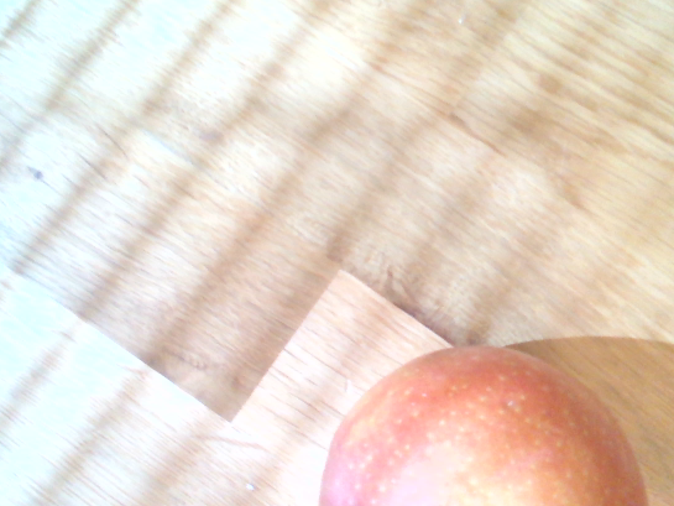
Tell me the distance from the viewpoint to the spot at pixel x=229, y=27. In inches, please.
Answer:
About 9.3 inches
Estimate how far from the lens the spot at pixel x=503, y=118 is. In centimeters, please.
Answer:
About 23.2 centimeters
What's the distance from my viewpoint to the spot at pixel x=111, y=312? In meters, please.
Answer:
About 0.229 meters
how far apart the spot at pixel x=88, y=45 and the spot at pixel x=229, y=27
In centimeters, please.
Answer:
About 4.5 centimeters
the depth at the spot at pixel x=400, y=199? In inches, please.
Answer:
About 9.1 inches
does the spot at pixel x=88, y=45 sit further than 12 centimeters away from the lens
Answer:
Yes
